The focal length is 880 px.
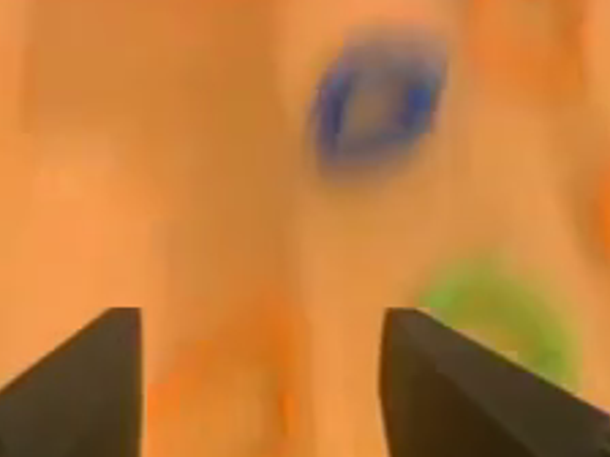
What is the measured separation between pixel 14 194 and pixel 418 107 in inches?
5.73

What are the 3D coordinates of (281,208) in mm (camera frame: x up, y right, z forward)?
(7, -8, 296)

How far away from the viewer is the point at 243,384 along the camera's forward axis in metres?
0.264

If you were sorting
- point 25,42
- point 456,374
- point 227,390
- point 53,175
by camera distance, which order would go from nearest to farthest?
point 456,374, point 227,390, point 53,175, point 25,42

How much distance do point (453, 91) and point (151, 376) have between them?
0.153 m

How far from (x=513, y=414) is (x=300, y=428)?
18.6 cm

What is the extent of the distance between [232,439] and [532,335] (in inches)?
3.87

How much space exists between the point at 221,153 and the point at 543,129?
0.115 m

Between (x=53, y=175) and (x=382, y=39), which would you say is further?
(x=382, y=39)

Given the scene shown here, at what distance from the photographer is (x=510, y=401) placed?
83mm

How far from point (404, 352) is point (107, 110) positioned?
0.748 feet

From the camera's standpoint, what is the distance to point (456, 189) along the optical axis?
30.9 cm

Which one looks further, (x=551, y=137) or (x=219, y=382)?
(x=551, y=137)

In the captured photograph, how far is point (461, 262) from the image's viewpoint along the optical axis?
29.4 centimetres

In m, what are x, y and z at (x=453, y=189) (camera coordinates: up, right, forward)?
(0.014, 0.049, 0.309)

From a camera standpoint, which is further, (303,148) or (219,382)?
(303,148)

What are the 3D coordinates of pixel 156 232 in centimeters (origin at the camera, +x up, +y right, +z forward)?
(-0.1, -4.9, 28.4)

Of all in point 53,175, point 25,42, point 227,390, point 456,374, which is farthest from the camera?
point 25,42

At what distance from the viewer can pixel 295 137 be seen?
1.017 ft

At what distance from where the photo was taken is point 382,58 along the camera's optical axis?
1.092ft

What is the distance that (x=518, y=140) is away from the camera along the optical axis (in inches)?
12.71

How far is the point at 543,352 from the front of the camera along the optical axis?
28.2 centimetres

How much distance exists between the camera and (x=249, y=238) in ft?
0.945
